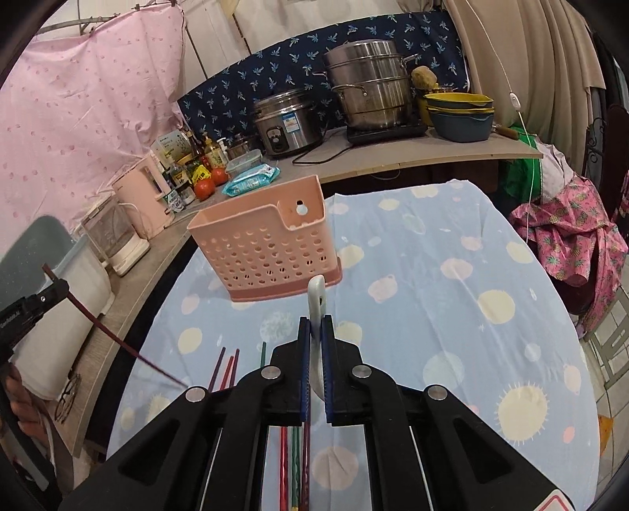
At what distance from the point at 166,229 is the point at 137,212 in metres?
0.120

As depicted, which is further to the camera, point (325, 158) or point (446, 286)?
point (325, 158)

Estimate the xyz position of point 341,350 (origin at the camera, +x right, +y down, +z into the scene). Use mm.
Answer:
(9, 31, 84)

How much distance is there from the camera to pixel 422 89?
67.5 centimetres

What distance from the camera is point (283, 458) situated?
187 millimetres

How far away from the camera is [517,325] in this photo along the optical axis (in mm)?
208

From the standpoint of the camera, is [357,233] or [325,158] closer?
[357,233]

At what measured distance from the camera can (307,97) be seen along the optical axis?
0.801m

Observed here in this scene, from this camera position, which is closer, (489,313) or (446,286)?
(489,313)

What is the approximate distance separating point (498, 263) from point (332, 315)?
25.1 cm

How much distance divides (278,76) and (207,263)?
948 mm

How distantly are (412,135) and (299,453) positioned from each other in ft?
2.850

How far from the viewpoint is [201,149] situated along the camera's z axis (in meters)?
1.008

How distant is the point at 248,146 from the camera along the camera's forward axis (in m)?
1.019

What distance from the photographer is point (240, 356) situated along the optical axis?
0.988ft

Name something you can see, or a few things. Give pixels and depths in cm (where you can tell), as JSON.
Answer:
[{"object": "blue dotted tablecloth", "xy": [433, 315], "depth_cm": 26.3}, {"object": "pink perforated utensil holder", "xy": [271, 252], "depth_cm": 31.5}, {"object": "white spoon", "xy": [317, 311]}]

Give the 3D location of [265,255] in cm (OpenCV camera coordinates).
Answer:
(-6.6, -1.1, 31.8)

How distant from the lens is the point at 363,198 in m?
0.512
